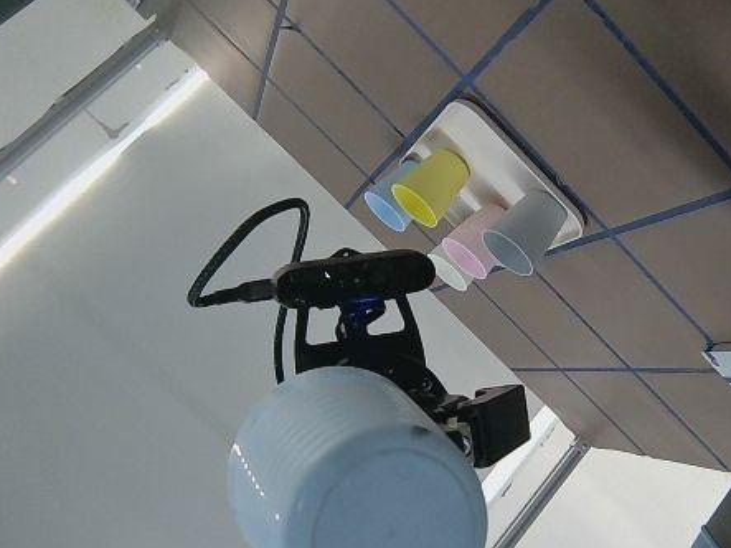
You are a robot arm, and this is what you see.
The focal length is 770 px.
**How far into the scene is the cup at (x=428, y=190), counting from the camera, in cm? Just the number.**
97.6

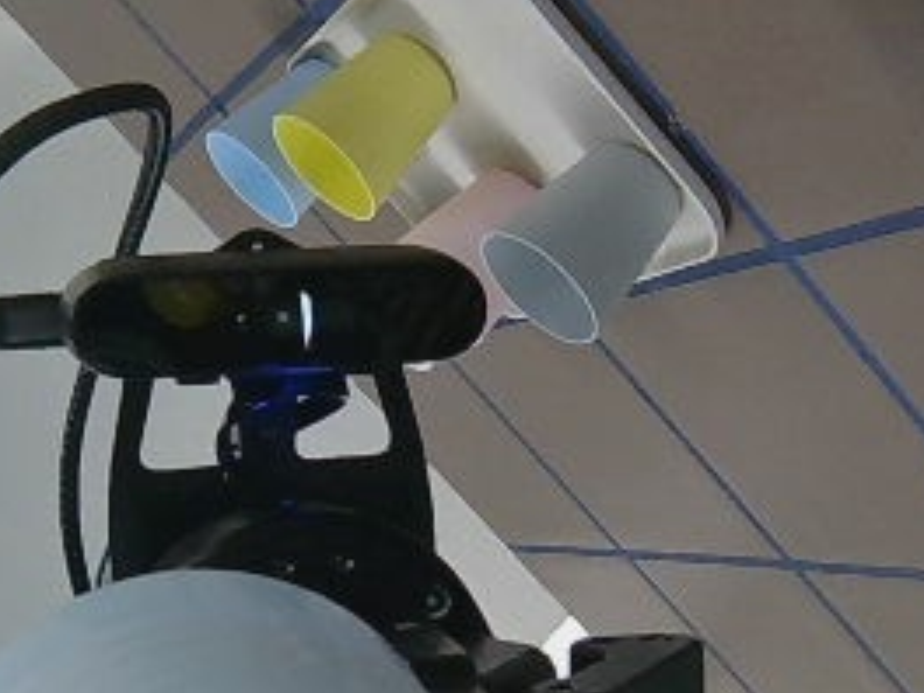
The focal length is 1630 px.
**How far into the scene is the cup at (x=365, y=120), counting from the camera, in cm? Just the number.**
88.8

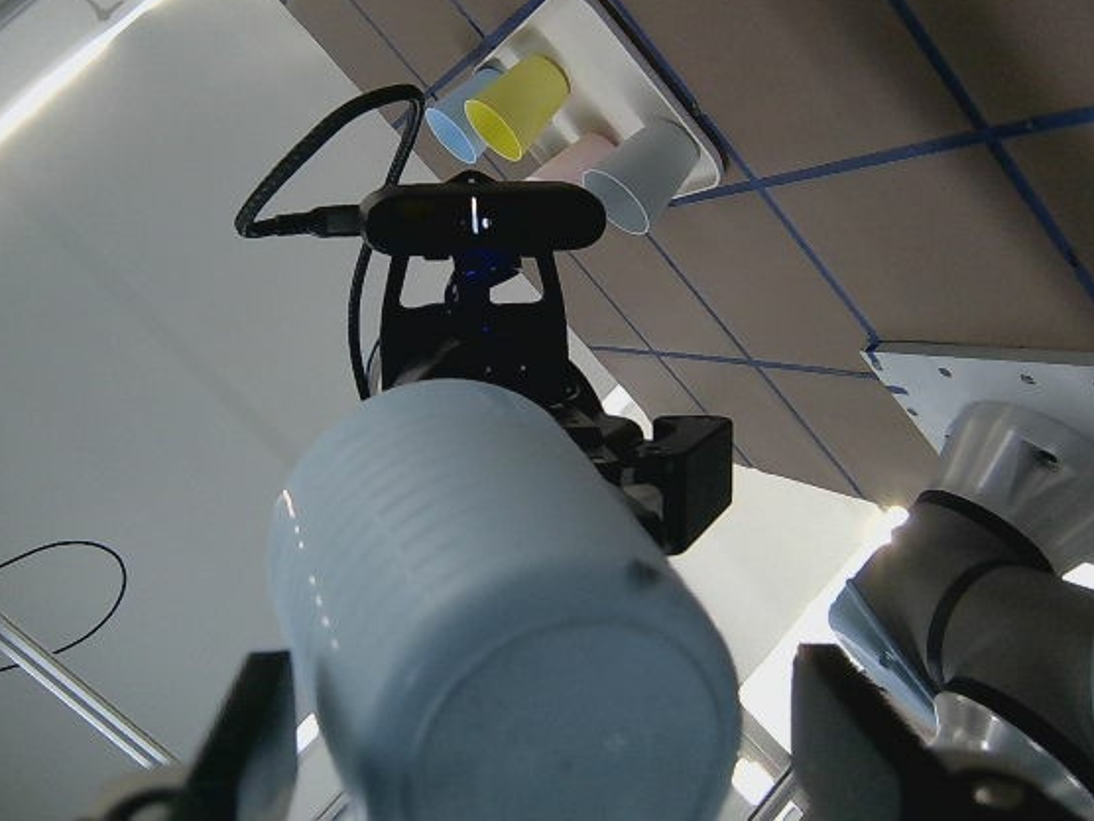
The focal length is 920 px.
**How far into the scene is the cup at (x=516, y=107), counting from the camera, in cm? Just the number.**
87.3

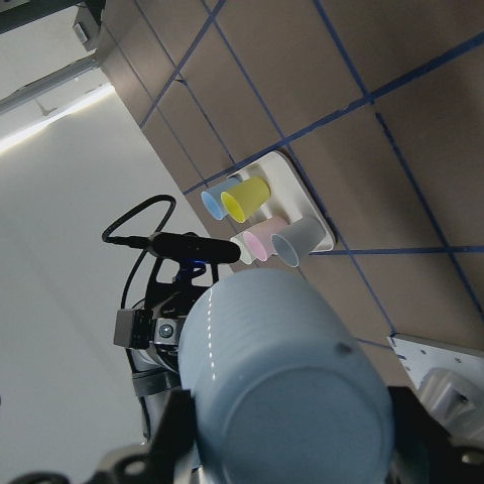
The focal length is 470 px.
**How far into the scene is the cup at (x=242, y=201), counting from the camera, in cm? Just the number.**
94.9

